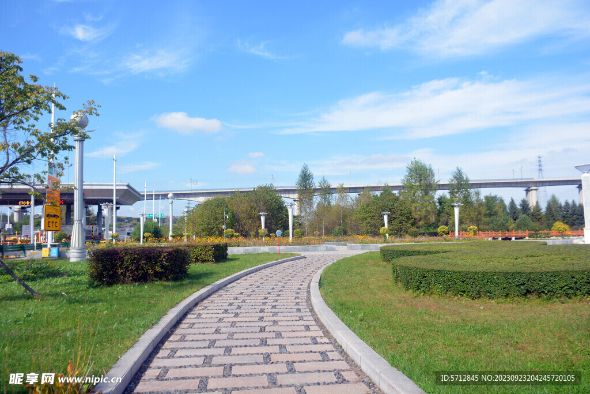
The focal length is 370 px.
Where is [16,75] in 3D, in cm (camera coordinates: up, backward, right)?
(252, -764, -576)

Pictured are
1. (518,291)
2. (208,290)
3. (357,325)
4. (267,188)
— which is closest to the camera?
(357,325)

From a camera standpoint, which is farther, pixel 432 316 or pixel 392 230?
pixel 392 230

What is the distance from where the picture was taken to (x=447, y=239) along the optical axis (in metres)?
30.1

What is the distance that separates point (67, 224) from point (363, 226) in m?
44.0

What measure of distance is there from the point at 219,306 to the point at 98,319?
2450 mm

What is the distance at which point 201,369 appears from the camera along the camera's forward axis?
13.9ft

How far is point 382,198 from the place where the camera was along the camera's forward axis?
135ft

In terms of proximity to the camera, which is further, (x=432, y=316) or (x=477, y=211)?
(x=477, y=211)

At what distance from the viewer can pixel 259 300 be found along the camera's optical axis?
27.5 ft

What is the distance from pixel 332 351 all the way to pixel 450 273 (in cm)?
379

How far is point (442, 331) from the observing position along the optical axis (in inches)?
207

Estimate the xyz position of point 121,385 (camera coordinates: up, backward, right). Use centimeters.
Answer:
(-187, -365, -171)

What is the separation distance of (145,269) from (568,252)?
419 inches

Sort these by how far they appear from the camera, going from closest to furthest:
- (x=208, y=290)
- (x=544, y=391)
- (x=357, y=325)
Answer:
(x=544, y=391) → (x=357, y=325) → (x=208, y=290)

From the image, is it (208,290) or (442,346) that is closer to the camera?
(442,346)

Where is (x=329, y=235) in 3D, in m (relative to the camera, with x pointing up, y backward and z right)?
(-4.41, -42.78, 3.98)

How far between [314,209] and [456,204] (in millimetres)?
16933

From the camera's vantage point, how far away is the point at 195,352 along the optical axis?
15.8 ft

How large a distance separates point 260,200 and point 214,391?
39691 millimetres

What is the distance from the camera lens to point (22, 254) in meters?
25.2

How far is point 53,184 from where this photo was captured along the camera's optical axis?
29.0 ft

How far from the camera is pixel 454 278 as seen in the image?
7.46m
